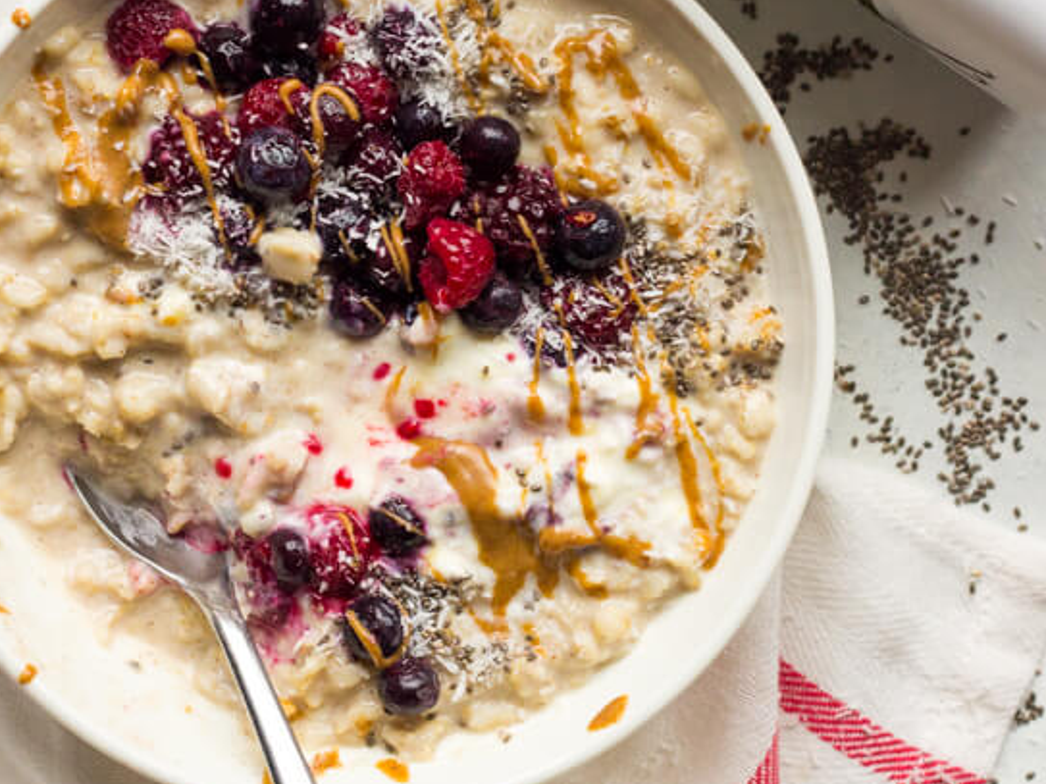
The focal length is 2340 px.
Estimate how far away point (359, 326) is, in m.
0.456
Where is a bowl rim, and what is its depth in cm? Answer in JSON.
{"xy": [804, 232], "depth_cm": 45.4}
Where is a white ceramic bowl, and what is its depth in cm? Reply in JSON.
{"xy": [220, 736], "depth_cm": 46.7}
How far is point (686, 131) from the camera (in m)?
0.467
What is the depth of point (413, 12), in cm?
46.2
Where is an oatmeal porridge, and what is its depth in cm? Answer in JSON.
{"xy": [363, 318], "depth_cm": 45.5}
